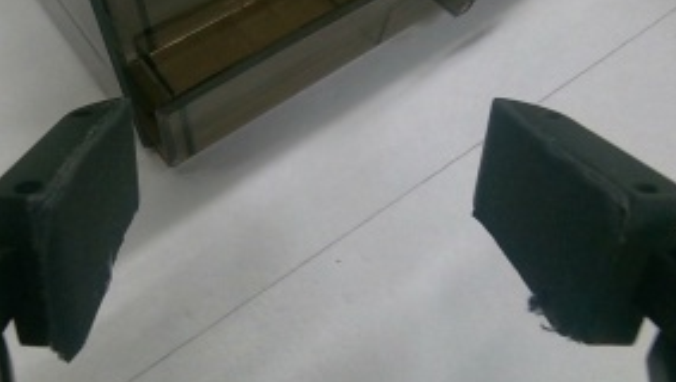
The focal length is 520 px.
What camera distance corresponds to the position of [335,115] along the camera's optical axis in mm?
162

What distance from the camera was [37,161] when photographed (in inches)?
3.07

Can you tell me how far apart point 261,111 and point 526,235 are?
85mm

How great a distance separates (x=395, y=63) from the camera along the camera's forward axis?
0.17 metres

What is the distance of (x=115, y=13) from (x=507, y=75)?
0.13 metres

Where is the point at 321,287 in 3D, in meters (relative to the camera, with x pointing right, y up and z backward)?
(-0.005, -0.026, -0.139)

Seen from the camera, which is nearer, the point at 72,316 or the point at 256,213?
the point at 72,316

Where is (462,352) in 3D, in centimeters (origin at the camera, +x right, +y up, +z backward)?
(3.2, -4.2, -13.9)

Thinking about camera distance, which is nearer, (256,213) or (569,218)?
(569,218)

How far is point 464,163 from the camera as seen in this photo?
0.16 m

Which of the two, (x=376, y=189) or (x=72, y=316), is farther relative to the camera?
(x=376, y=189)

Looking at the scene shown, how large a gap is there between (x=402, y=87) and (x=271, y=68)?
0.173ft

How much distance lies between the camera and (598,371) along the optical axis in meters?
0.14

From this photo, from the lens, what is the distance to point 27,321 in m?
0.07

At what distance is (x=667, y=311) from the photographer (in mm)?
76

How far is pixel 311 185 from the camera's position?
15.1 cm

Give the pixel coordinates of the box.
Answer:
(271, 3)
